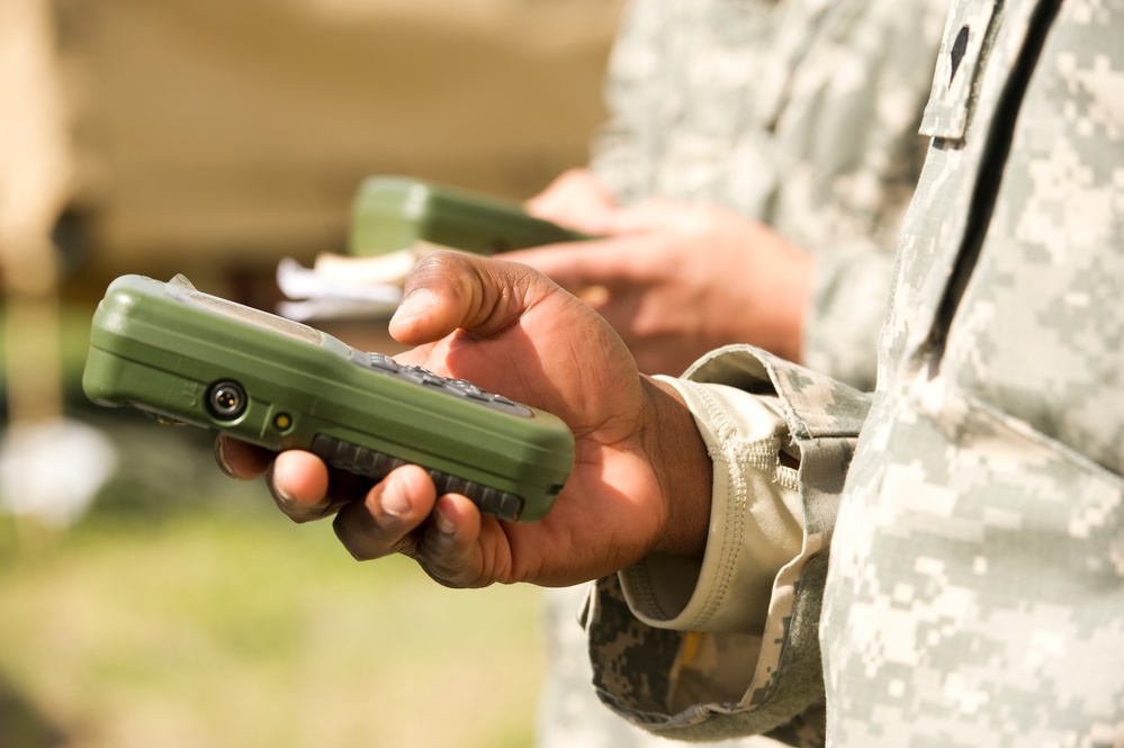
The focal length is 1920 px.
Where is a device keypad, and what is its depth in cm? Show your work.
Position in the image: (437, 381)
Endpoints: (351, 352), (531, 413)
Span in pixels = √((531 − 351)² + (413 − 352)²) = 190 px
Real span ≈ 6.0 cm
Distance from the camera = focal length × real span / span in pixels = 1920 × 6.0 / 190 = 60.6 cm
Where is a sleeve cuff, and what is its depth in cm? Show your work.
Position in the image: (733, 523)
Endpoints: (701, 629), (760, 397)
Span in pixels = √((760 − 701)² + (629 − 397)²) = 239 px
Real span ≈ 8.2 cm
Distance from the camera = focal length × real span / span in pixels = 1920 × 8.2 / 239 = 65.9 cm
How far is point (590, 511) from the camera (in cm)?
63.4
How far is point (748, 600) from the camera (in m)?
0.659
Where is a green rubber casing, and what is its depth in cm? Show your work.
Position in the image: (318, 397)
Endpoints: (92, 326), (568, 471)
Span in pixels = √((568 − 92)² + (471 − 326)²) = 498 px
Real span ≈ 15.2 cm
Distance from the camera = focal length × real span / span in pixels = 1920 × 15.2 / 498 = 58.6 cm
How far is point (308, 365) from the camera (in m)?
0.583
